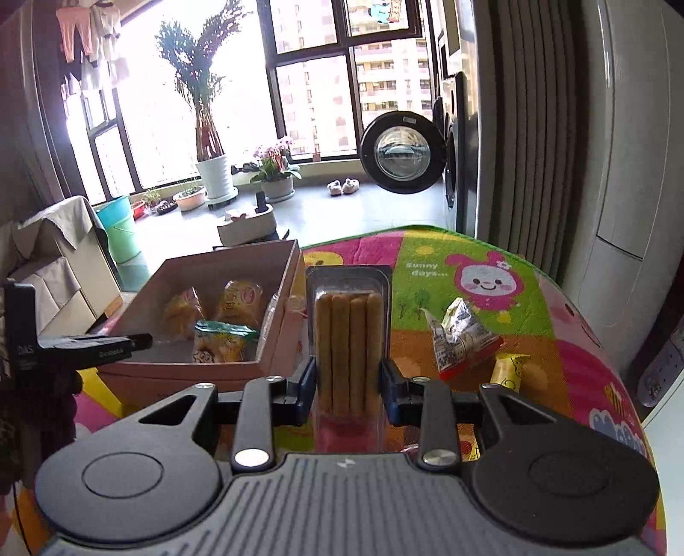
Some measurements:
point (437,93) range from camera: 209.3 cm
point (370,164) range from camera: 178.5 cm
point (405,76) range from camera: 212.0 cm
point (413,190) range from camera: 181.2 cm
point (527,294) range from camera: 34.5 cm
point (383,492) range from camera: 4.7 cm
